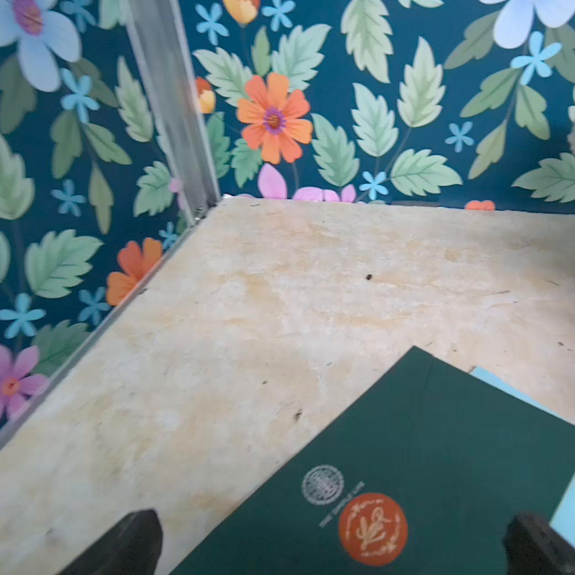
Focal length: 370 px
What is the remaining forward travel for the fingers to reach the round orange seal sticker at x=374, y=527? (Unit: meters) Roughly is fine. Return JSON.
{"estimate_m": 0.05}
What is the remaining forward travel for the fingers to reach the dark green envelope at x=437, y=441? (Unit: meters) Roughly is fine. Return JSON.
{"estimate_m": 0.09}
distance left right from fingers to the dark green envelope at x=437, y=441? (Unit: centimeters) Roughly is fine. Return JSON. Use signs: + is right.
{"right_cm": 6}
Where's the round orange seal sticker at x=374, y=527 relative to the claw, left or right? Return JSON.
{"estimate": "right"}
